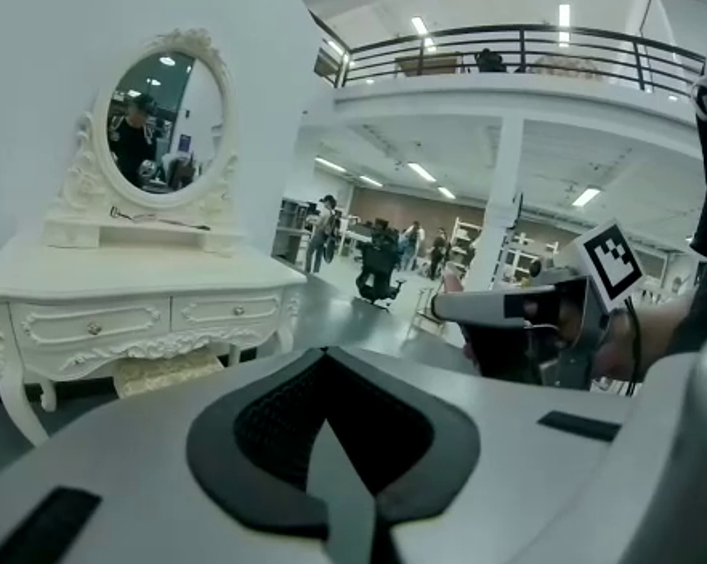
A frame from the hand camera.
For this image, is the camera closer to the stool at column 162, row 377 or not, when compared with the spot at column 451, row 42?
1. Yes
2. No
1.
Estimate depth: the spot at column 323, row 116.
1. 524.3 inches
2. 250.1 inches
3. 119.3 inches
3.
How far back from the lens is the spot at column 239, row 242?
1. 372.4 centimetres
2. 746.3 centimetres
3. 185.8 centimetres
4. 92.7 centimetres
4.
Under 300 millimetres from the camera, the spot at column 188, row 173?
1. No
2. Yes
1.
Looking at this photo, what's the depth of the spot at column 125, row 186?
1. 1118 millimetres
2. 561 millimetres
2.
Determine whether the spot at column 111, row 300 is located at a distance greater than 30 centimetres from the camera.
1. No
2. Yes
2.
